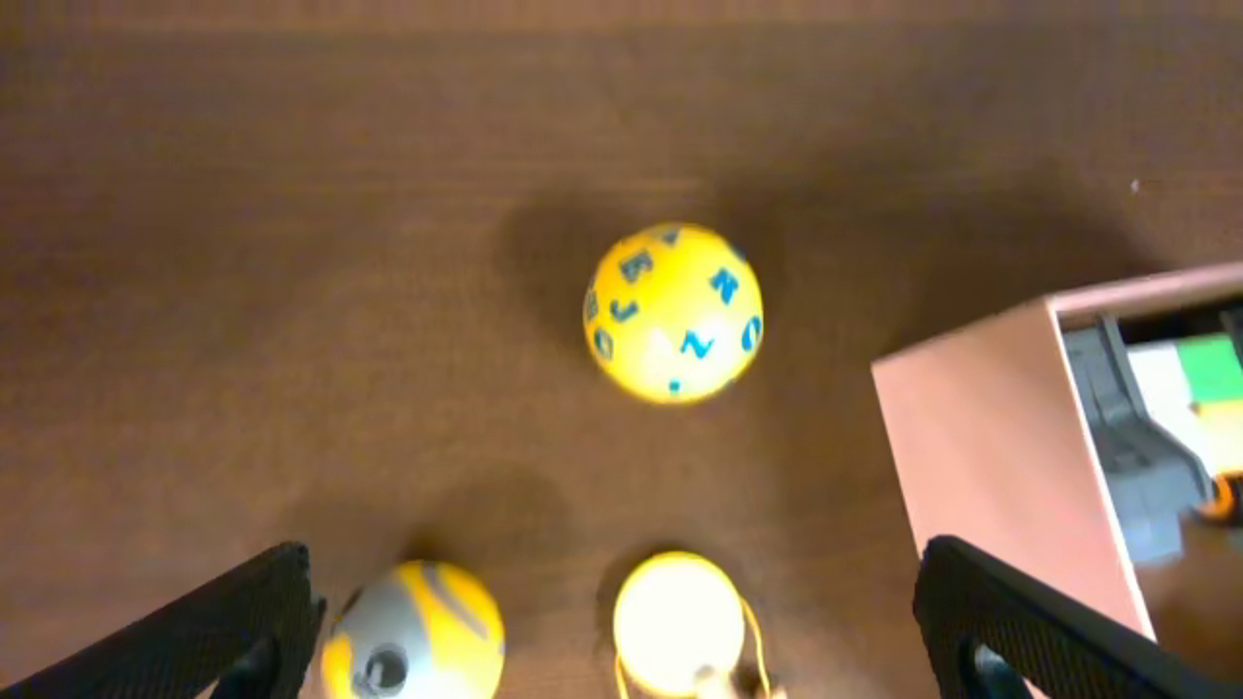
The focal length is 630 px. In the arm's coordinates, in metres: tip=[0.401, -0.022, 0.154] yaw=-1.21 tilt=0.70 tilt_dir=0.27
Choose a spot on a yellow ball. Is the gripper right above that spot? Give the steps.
Yellow ball: at (416, 641)
Spot straight below the gripper: (589, 529)
Gap right in the picture ~ -0.053 m
Gap up in the picture ~ -0.031 m
Picture right, in the arm's axes = (cos(yaw), sin(yaw)) = (cos(-1.21), sin(-1.21)) = (0.353, -0.936)
Picture up, in the arm's axes = (-sin(yaw), cos(yaw)) = (0.936, 0.353)
Move = gap right * picture right + gap up * picture up = -0.053 * (0.353, -0.936) + (-0.031) * (0.936, 0.353) = (-0.048, 0.039) m
Goal = tip + move = (0.401, -0.022) + (-0.048, 0.039) = (0.353, 0.017) m
Length of the move = sqrt((-0.048)**2 + 0.039**2) = 0.062 m
Lined up (within 0.02 m)? 0.062 >= 0.02, so no
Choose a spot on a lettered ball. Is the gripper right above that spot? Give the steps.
Lettered ball: at (671, 307)
Spot straight below the gripper: (589, 529)
Gap right in the picture ~ 0.024 m
Gap up in the picture ~ 0.075 m
Picture right, in the arm's axes = (cos(yaw), sin(yaw)) = (cos(-1.21), sin(-1.21)) = (0.353, -0.936)
Picture up, in the arm's axes = (-sin(yaw), cos(yaw)) = (0.936, 0.353)
Move = gap right * picture right + gap up * picture up = 0.024 * (0.353, -0.936) + 0.075 * (0.936, 0.353) = (0.079, 0.004) m
Goal = tip + move = (0.401, -0.022) + (0.079, 0.004) = (0.480, -0.018) m
Length of the move = sqrt(0.079**2 + 0.004**2) = 0.079 m
Lined up (within 0.02 m)? 0.079 >= 0.02, so no
